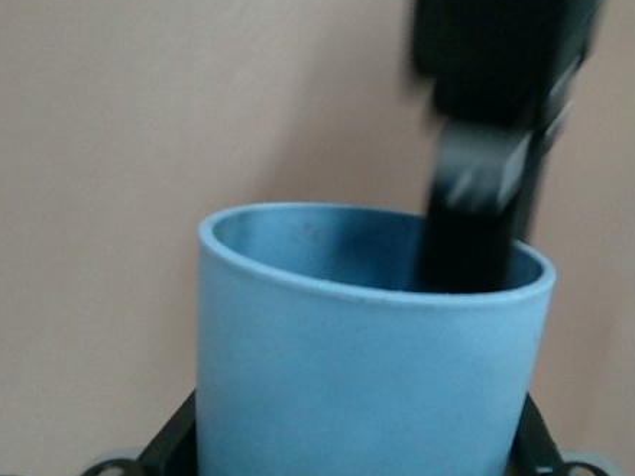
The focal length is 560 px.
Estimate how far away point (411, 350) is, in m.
0.100
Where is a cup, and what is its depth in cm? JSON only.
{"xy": [362, 401], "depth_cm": 10.2}
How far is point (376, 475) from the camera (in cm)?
10.7
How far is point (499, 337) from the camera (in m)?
0.109
